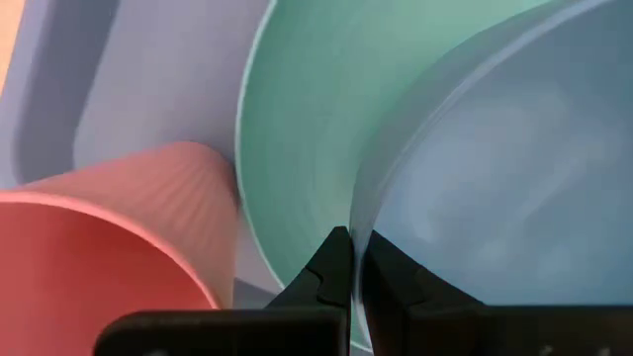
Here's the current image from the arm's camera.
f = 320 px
The distance from the camera to the spot at x=497, y=215 is 0.137m.
In camera coordinates, the spot at x=566, y=74 has a depth of 0.109m.
The z-distance from the camera to the spot at x=531, y=102 is 0.117m.
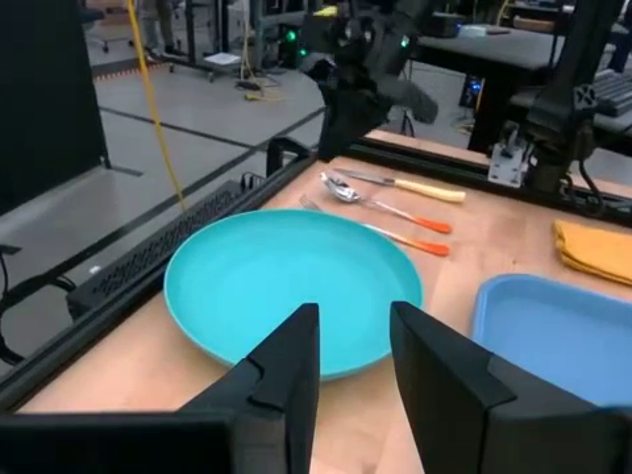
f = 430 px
The distance from the camera to the spot at x=90, y=115 is 2.567m.
In camera coordinates, the spot at x=225, y=38 has a depth of 5.106m.
The z-distance from the camera to the spot at x=631, y=233 is 0.630m.
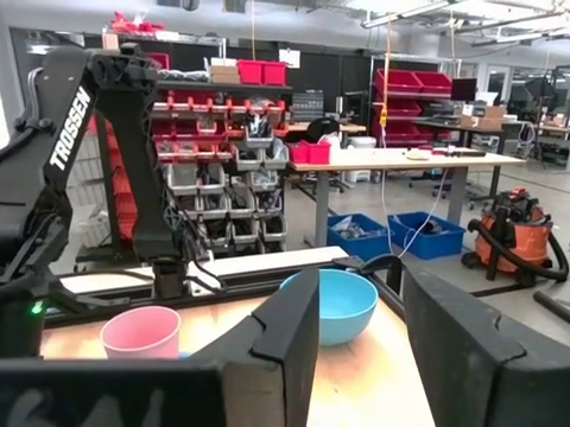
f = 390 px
The distance from the camera to the spot at x=241, y=93 is 2.128m.
In camera coordinates, the spot at x=334, y=254 has a depth of 0.851m.
The z-distance from the camera to the spot at x=282, y=210 is 2.399m.
